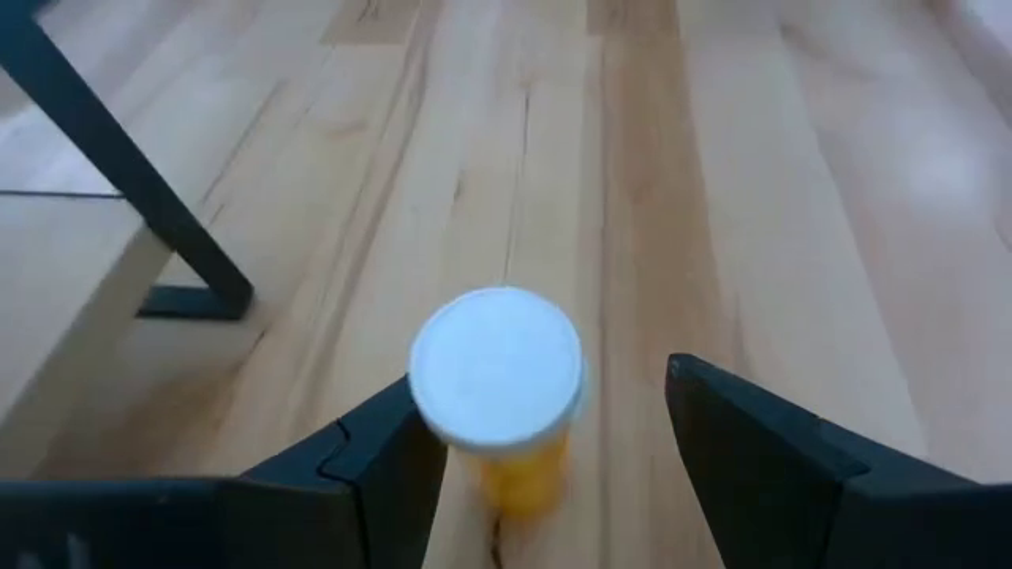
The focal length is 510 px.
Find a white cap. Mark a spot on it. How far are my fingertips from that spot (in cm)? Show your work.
Where the fingertips would meet: pixel (558, 379), depth ≈ 11.0 cm
White cap: pixel (495, 380), depth ≈ 7.6 cm
Ahead = object depth − fingertip depth = 7.6 − 11.0 = -3.4 cm
Right of the fingertips ≈ -1.2 cm
Down from the fingertips ≈ -0.6 cm
Straight-line distance = √(ahead² + right² + down²) = √((-3.4)² + (-1.2)² + (-0.6)²) = 3.7 cm
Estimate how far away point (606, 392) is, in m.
0.138
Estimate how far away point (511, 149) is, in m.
0.198
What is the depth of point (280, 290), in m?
0.166
